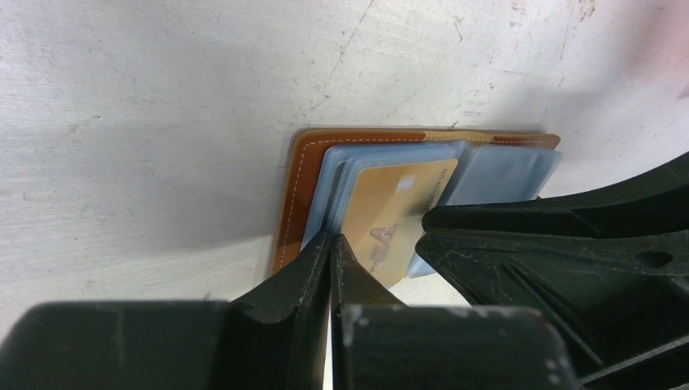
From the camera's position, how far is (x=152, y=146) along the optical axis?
10.1cm

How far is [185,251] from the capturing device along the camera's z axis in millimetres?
133

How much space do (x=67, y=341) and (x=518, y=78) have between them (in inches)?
6.93

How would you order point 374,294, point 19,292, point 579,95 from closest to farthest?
1. point 374,294
2. point 19,292
3. point 579,95

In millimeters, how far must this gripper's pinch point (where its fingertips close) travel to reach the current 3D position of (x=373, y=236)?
25

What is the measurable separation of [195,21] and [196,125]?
2.9 cm

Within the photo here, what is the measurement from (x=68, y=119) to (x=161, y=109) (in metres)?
0.021

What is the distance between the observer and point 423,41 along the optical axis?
0.121 m

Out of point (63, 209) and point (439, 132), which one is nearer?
point (63, 209)

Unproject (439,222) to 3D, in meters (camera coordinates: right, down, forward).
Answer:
(0.047, 0.011, 0.171)

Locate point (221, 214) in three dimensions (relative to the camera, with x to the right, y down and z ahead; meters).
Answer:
(-0.045, 0.005, 0.129)

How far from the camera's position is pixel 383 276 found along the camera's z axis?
0.191 m

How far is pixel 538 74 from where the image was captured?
0.161 m

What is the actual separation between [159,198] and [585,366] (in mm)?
167

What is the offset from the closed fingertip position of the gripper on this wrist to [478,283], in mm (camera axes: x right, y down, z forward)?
(64, 19, 1)

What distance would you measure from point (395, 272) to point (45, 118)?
0.531 ft

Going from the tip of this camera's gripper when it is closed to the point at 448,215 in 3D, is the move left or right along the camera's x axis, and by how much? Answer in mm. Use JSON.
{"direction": "right", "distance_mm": 56}

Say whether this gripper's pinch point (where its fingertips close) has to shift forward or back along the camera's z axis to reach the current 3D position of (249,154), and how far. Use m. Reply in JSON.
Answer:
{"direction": "back", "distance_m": 0.031}

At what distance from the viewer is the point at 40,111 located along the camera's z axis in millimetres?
84

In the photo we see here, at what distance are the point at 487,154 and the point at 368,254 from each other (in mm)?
76

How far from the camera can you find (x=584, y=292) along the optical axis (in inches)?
5.22

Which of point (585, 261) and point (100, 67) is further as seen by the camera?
point (585, 261)

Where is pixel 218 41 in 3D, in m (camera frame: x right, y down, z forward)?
(-0.033, -0.041, 0.092)

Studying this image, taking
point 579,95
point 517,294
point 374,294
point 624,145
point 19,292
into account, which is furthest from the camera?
point 624,145

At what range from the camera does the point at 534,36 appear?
144 millimetres

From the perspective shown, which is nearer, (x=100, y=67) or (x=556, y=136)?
(x=100, y=67)

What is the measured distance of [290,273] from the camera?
9.5 centimetres
